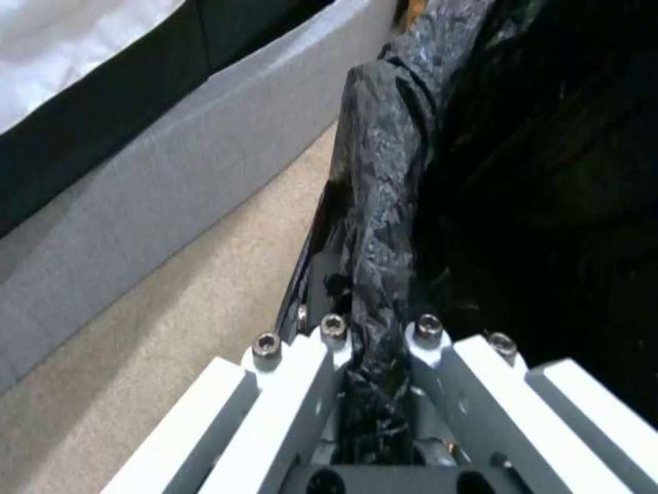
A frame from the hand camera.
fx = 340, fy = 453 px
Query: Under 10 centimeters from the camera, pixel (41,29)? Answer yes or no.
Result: No.
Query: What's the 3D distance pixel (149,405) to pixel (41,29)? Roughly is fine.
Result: 34 centimeters.
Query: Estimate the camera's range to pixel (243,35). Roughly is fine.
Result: 54 centimeters.
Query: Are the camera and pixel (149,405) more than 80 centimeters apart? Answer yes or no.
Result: No.
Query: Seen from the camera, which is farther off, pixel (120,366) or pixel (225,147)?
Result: Pixel (225,147).
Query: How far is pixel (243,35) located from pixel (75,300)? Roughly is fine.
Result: 39 centimeters.
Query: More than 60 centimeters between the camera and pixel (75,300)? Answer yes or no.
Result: No.
